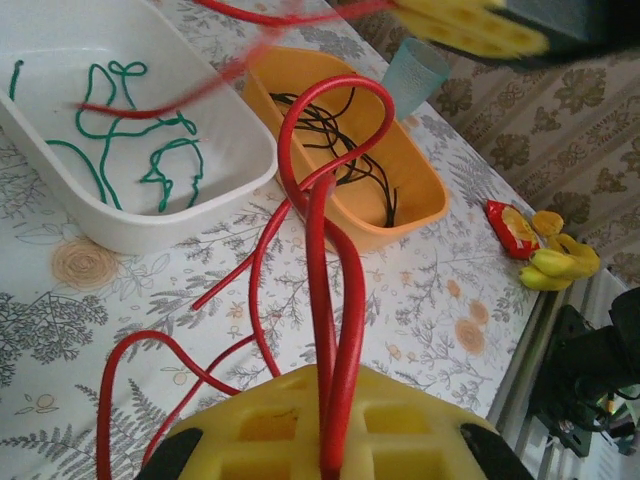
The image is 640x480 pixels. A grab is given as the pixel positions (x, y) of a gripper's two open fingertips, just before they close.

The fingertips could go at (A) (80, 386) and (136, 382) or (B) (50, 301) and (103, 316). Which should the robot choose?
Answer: A

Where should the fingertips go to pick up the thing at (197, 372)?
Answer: [[85, 374], [233, 364]]

